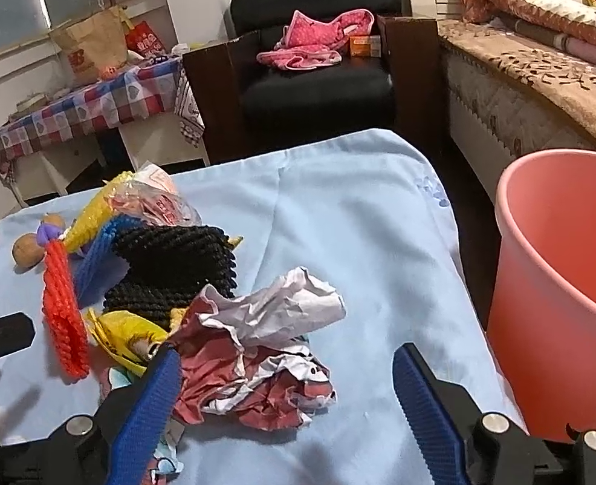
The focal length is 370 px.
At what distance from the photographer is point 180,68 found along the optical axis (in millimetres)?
1240

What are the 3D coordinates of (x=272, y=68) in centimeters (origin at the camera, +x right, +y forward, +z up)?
(-9.9, 137.1, 69.3)

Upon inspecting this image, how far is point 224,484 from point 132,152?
1.640 meters

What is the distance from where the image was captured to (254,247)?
0.276 meters

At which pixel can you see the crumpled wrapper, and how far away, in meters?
(262, 346), 0.160 meters

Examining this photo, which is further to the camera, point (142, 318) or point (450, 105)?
point (450, 105)

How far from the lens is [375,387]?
167 mm

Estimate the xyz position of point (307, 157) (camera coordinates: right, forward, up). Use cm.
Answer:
(0.9, 35.2, 8.2)

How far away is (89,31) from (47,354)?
6.036 ft

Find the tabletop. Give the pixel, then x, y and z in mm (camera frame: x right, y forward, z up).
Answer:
(352, 238), at (39, 263, 3)

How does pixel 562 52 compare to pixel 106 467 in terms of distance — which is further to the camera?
pixel 562 52

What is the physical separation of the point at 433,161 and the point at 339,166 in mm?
1106

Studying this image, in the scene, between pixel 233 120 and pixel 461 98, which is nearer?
pixel 461 98

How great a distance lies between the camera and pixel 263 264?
10.19 inches

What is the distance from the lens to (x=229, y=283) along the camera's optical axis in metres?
0.219

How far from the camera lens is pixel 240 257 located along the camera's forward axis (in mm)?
270

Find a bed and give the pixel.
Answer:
[595, 86]

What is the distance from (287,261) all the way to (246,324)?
0.111m

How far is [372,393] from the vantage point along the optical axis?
164mm

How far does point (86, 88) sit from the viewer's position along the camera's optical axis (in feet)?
4.639
